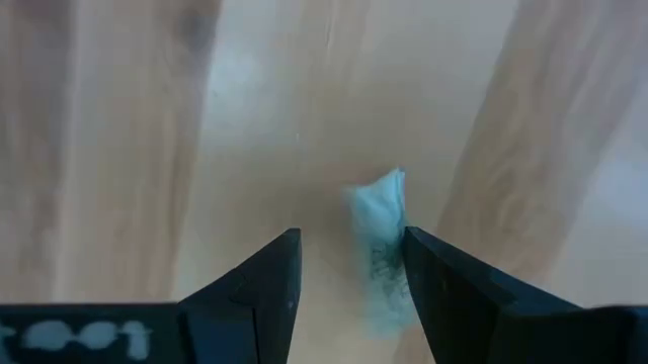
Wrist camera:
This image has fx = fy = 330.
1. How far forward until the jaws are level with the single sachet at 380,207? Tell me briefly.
Approximately 0.007 m.
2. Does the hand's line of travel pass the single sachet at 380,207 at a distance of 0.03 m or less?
Yes
